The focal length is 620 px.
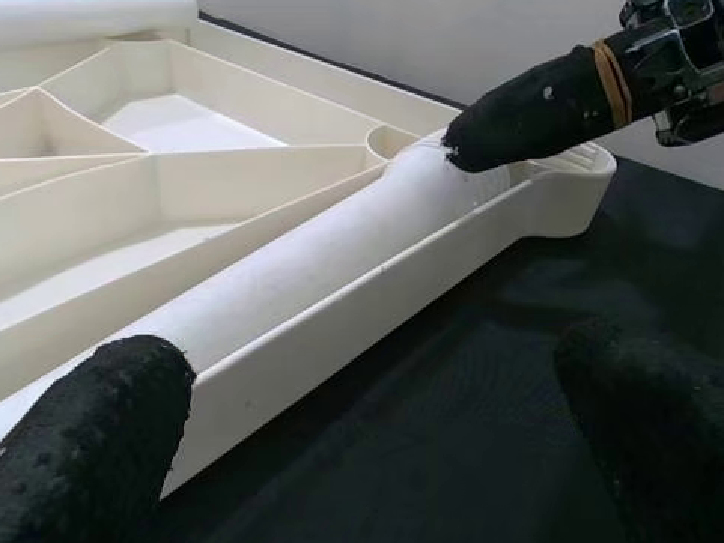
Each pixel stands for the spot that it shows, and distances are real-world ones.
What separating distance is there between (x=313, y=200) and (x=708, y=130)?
139 millimetres

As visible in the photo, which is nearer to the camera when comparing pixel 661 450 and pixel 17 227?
pixel 661 450

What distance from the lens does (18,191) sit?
22.3 cm

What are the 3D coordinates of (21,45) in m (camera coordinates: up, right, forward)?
(0.125, -0.188, 0.333)

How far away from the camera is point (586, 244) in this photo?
0.319m

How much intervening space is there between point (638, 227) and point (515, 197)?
115mm

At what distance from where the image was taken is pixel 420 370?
8.78 inches

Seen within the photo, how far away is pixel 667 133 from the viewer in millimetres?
216

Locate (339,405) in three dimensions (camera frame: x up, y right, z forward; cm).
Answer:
(-4.6, -0.8, 20.4)

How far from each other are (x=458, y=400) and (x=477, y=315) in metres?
0.051

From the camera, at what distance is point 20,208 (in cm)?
22.5

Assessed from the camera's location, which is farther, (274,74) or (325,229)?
(274,74)

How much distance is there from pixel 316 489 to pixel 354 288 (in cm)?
6.4

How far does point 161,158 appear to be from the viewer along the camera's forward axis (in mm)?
262

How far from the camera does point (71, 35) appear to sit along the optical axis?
0.354 m

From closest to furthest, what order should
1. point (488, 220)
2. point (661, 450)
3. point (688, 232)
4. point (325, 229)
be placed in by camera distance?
point (661, 450) → point (325, 229) → point (488, 220) → point (688, 232)

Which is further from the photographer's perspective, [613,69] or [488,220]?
[488,220]

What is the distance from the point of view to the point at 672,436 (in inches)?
2.87

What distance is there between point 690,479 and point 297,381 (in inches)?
5.50

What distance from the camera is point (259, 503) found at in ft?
0.562

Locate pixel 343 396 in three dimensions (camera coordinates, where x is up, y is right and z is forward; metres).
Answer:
(-0.043, -0.007, 0.207)

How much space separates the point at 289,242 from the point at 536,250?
0.510ft

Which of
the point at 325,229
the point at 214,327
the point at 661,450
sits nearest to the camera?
the point at 661,450
